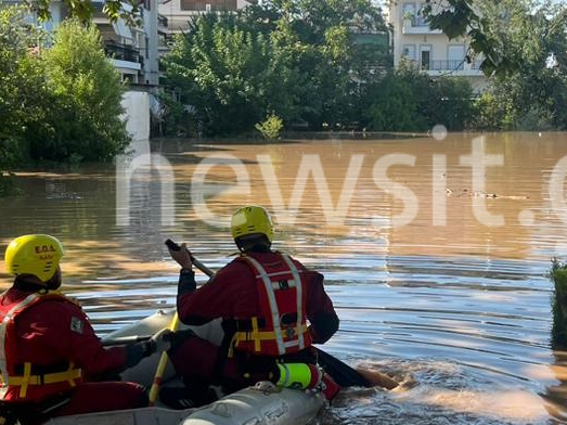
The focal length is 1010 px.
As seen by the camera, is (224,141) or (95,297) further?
(224,141)

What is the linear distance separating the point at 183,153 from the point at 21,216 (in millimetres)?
20746

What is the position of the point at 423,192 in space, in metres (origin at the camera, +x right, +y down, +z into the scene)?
(3.29, -0.47, 23.53)

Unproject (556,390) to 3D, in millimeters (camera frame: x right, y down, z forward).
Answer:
(1984, 1294, 7245)

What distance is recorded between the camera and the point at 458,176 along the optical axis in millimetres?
28322

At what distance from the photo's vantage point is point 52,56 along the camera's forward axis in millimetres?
33366

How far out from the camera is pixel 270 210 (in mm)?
19243

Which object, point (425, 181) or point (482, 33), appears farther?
point (425, 181)

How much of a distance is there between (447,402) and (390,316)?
2760mm

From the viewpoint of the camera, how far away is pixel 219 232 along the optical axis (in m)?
15.9

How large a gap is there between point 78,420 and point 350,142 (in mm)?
42002

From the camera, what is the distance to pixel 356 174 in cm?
2911

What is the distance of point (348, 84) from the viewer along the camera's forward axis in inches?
2337

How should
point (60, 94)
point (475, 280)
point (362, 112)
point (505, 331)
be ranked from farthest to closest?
point (362, 112), point (60, 94), point (475, 280), point (505, 331)

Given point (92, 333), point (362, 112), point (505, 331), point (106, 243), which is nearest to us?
point (92, 333)

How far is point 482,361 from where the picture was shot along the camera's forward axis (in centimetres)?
808

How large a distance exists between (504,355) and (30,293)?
13.7ft

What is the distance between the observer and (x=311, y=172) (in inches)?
1174

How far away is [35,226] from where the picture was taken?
16.7 meters

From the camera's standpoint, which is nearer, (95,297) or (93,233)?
(95,297)

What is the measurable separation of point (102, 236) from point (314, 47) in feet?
146

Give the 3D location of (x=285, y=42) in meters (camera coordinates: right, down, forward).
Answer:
(0.14, -9.58, 56.90)

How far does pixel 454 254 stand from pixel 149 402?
27.1 feet
